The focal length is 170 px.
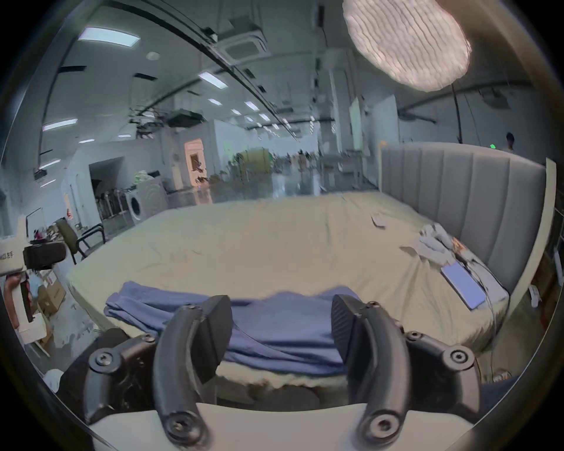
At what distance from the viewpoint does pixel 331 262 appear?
45.8 centimetres

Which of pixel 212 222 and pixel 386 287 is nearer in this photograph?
pixel 386 287

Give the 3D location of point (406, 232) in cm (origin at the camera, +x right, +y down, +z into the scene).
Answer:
(49.3, 2.5, 54.2)

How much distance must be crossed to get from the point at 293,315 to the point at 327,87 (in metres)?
8.20

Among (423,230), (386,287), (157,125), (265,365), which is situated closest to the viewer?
(265,365)

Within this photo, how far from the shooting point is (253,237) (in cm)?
66.0

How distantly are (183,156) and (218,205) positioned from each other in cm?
743.5

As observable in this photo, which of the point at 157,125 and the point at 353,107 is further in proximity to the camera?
the point at 157,125

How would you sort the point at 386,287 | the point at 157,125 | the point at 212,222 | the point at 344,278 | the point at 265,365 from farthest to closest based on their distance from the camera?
the point at 157,125 → the point at 212,222 → the point at 344,278 → the point at 386,287 → the point at 265,365

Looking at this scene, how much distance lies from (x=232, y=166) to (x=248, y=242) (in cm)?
654.7

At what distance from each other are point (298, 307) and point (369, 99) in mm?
7782

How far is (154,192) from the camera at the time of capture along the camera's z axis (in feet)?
7.65

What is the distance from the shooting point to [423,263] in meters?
0.37

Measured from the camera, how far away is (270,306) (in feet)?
1.03

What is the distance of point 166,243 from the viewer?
67.7 cm

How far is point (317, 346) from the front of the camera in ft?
0.68

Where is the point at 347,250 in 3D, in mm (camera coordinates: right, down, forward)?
(206, 79, 501)

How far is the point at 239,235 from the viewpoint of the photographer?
68.4 centimetres

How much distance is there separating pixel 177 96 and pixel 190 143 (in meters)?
2.42

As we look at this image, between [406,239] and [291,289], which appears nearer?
[291,289]

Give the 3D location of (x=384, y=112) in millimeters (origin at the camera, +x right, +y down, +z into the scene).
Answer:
(1868, -2053, 2194)

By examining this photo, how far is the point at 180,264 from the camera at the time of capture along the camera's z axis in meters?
0.51

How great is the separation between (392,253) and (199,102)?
27.957 ft
